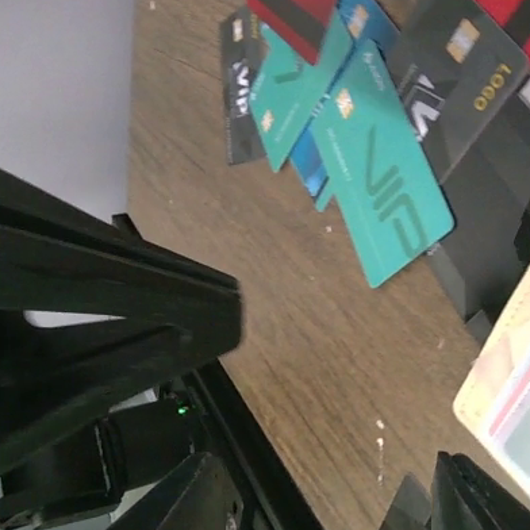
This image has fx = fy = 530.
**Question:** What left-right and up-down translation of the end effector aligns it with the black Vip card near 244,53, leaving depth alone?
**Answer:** left 0.049 meters, then up 0.069 meters

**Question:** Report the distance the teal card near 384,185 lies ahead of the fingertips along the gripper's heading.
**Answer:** about 0.139 meters

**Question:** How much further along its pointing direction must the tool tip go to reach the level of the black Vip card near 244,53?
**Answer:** about 0.257 meters

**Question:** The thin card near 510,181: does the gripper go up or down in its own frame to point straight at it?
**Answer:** up

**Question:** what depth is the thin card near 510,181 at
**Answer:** about 0.164 meters

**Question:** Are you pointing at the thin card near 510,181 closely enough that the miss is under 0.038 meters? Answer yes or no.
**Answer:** no

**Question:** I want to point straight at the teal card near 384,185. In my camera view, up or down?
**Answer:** up

